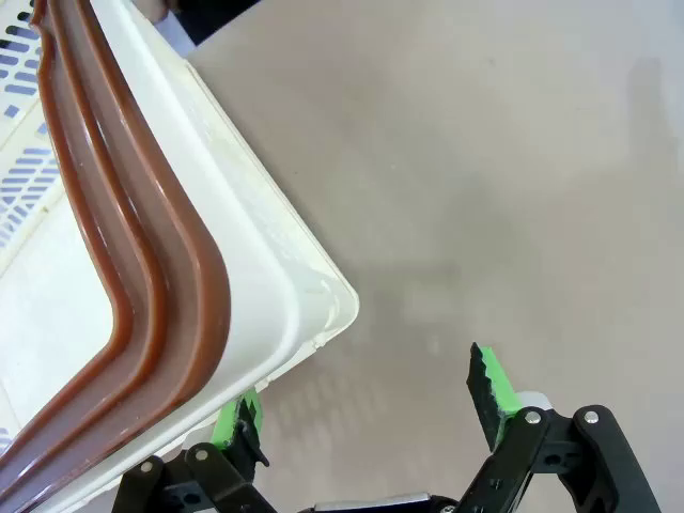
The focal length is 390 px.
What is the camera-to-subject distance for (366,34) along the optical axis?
269 millimetres

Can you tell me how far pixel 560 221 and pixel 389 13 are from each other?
209mm

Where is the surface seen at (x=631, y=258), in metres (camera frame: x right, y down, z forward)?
(0.205, -0.003, 0.221)

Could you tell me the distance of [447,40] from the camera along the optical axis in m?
0.259

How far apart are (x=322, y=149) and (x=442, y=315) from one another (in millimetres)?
139

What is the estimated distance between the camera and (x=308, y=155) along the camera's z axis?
263 millimetres

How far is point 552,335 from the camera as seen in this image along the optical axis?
226mm

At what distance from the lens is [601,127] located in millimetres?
234

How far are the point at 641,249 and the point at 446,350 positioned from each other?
0.164 metres

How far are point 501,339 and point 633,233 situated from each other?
0.128 m

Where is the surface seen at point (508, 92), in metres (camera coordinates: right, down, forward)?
(0.121, -0.124, 0.247)

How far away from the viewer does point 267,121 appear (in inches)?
10.69

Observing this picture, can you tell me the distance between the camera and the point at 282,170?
26.5 centimetres

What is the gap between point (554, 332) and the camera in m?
0.226

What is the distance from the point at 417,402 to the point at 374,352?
4.3 centimetres

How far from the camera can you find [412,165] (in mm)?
252

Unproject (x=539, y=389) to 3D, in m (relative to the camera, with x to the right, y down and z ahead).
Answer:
(0.129, 0.083, 0.222)

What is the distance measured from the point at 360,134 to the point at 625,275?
214mm
